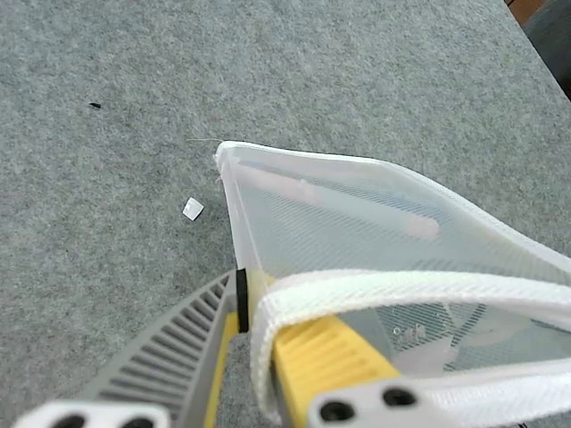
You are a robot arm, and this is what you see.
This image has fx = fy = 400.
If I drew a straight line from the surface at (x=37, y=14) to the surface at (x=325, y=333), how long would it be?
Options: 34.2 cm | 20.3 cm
34.2 cm
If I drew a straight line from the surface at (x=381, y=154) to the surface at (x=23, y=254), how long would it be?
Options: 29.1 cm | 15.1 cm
29.1 cm
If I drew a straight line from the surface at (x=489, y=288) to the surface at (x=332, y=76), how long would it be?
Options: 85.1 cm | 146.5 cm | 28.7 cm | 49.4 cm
28.7 cm
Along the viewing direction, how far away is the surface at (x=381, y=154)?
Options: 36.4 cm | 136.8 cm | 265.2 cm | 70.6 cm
36.4 cm
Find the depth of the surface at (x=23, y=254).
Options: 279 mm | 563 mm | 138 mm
279 mm
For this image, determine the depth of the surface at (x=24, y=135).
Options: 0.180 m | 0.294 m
0.294 m
